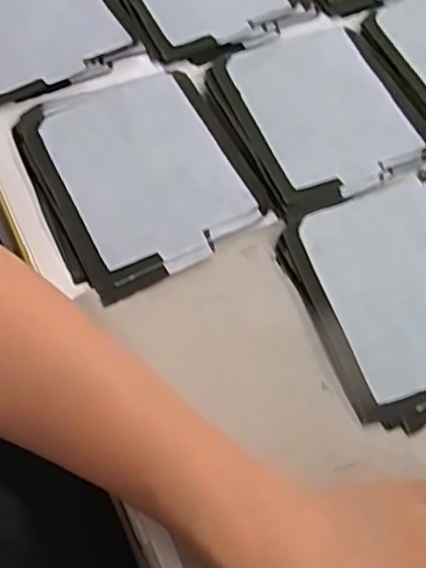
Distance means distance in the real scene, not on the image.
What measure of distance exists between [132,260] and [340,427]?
157mm

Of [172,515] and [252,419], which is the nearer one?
[172,515]

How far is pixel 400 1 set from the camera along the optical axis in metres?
0.537

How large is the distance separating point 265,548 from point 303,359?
12.7 centimetres

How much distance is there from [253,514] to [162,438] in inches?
2.06

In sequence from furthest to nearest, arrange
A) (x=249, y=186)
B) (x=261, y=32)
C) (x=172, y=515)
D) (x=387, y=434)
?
1. (x=261, y=32)
2. (x=249, y=186)
3. (x=387, y=434)
4. (x=172, y=515)

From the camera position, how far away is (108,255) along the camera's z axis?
0.400 m

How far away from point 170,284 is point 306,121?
163 millimetres

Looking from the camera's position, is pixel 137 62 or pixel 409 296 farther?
pixel 137 62

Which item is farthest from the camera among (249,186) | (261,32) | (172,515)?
(261,32)

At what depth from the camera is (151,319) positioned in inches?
15.51

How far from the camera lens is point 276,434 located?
37.9 cm

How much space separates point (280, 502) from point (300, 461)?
68 millimetres

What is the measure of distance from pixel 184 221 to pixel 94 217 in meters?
0.057

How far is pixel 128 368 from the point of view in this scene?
12.36 inches

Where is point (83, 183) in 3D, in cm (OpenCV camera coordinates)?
(-8.2, -6.4, 40.9)

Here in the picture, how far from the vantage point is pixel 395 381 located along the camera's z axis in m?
0.387

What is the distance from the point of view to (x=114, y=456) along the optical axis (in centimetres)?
30.4

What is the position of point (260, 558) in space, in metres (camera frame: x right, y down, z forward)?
(0.020, 0.118, 0.293)

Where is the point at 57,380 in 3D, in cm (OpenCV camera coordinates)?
(-7.2, 4.4, 30.6)

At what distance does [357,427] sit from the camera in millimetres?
381

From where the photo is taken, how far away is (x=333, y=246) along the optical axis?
0.421 meters

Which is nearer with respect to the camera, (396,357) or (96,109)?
(396,357)
